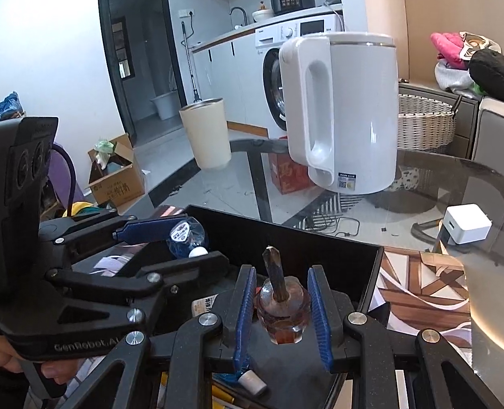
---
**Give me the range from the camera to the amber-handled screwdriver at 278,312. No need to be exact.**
about 105 millimeters

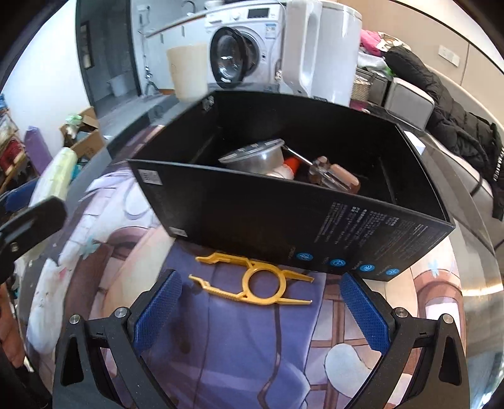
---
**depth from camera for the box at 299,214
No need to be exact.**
about 83 millimeters

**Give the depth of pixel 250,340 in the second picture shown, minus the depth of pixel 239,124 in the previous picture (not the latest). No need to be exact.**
-1973 millimeters

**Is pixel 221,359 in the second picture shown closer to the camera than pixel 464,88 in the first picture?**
yes

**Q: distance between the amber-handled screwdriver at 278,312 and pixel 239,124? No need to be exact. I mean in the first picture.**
about 2107 millimeters

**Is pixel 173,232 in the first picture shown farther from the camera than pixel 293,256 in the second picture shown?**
yes

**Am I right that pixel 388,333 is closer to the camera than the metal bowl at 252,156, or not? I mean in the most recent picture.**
yes

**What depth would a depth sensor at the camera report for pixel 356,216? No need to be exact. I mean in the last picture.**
about 75 millimeters

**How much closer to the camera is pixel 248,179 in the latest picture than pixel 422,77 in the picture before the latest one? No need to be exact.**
978 millimeters

